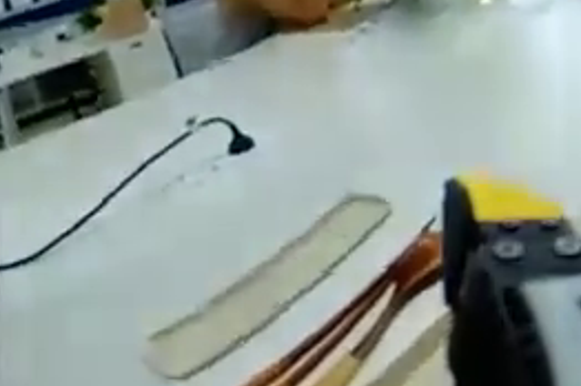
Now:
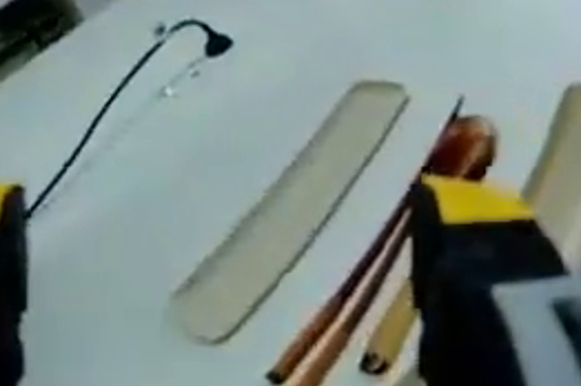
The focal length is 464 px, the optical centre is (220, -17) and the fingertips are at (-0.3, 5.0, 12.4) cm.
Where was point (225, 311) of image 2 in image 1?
[190, 358]
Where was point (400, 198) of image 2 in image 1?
[356, 294]
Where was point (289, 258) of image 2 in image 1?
[253, 326]
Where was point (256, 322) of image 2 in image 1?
[214, 370]
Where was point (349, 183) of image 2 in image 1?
[317, 278]
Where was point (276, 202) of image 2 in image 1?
[253, 283]
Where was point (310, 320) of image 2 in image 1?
[259, 374]
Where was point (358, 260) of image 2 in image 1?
[310, 336]
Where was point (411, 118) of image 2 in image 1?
[387, 230]
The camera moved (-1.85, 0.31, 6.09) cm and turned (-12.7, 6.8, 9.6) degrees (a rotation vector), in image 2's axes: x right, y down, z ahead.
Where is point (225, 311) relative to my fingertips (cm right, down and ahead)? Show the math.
Match in image 1: (190, 358)
Lens distortion: too large to triangulate
Depth ≈ 23.0 cm
Right of the camera ≈ 0.3 cm
Down from the camera ≈ 19.9 cm
From the fingertips = (right, down, depth) − fingertips = (0.3, 19.9, 23.0) − (-0.3, 5.0, 12.4) = (0.6, 14.9, 10.6) cm
Is that point where the fingertips would close? no
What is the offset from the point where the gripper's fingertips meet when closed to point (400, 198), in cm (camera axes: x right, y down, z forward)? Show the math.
Match in image 1: (356, 294)
Lens distortion: too large to triangulate
Depth ≈ 25.2 cm
Right of the camera ≈ 11.2 cm
Down from the camera ≈ 13.4 cm
From the fingertips = (right, down, depth) − fingertips = (11.2, 13.4, 25.2) − (-0.3, 5.0, 12.4) = (11.5, 8.4, 12.8) cm
Is that point where the fingertips would close? no
